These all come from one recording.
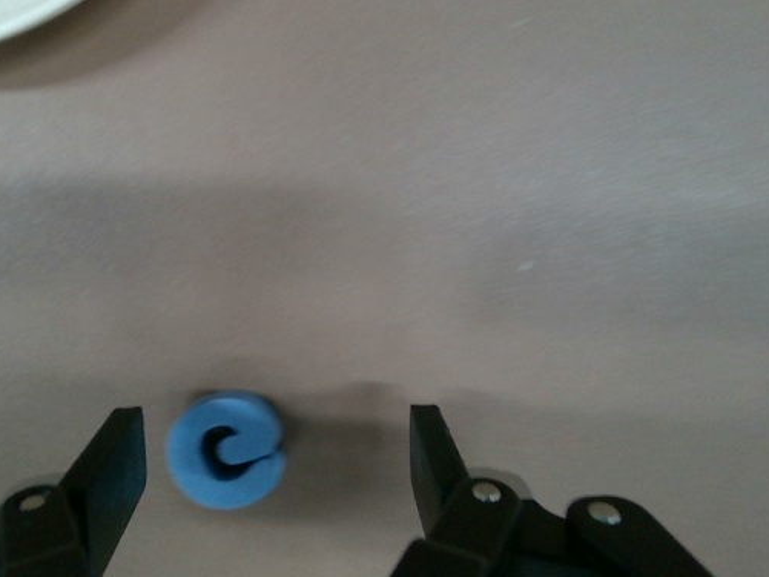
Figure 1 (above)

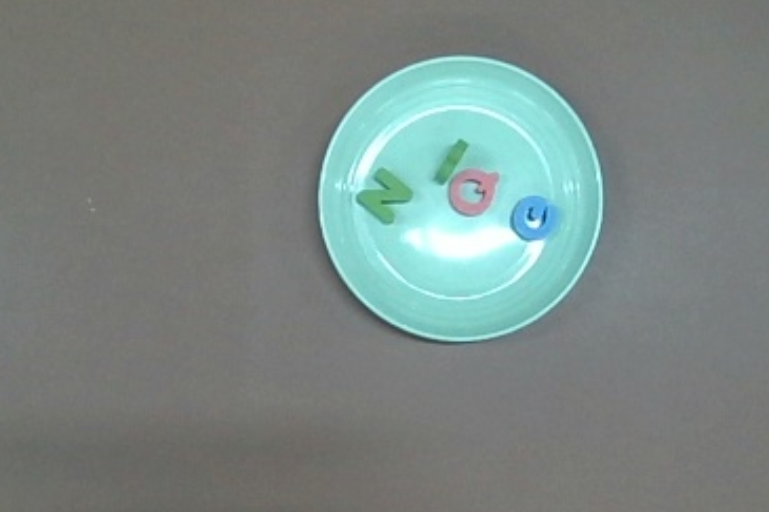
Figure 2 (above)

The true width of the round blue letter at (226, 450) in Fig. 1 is 3 cm.
